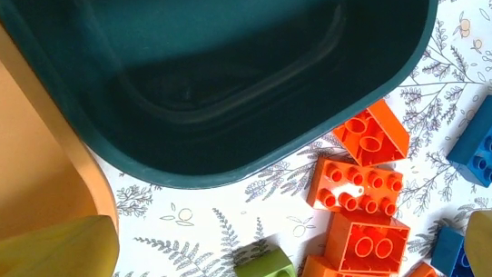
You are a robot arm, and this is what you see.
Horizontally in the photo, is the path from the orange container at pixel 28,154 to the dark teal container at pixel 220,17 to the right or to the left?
right
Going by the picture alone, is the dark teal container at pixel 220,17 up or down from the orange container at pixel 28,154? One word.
up
